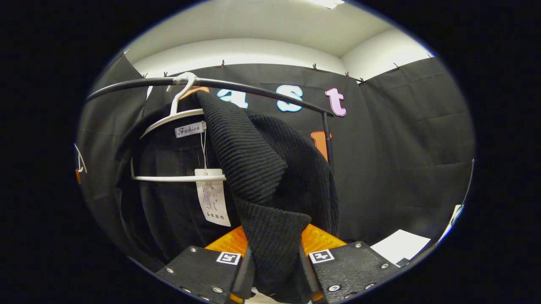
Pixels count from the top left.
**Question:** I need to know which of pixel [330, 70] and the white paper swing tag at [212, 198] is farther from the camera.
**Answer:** pixel [330, 70]

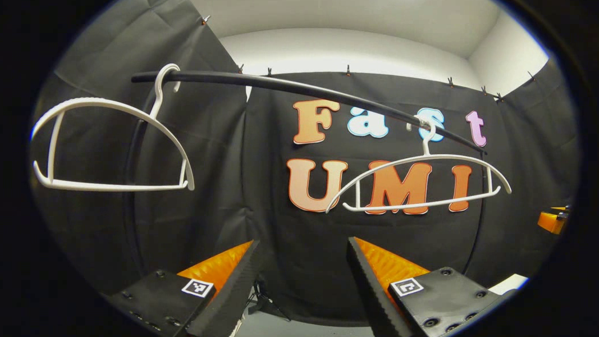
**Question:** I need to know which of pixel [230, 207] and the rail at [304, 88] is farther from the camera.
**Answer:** pixel [230, 207]

